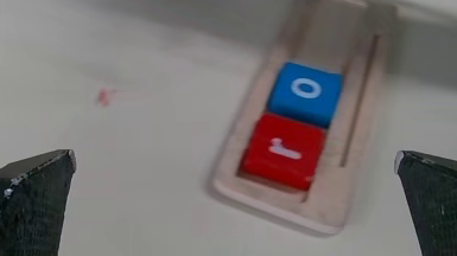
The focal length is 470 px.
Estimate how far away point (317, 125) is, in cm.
22.2
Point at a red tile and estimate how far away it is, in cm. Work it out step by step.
Pixel: (283, 153)
Edges: (251, 141), (317, 160)
Size in the image = sqrt((317 - 251)^2 + (160 - 141)^2) = 69 px
Actual size ≈ 3.0 cm
Distance from the camera = focal length * actual size / size in the image = 470 * 3.0 / 69 = 20.4 cm
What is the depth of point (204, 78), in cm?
23.9
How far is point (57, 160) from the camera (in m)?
0.09
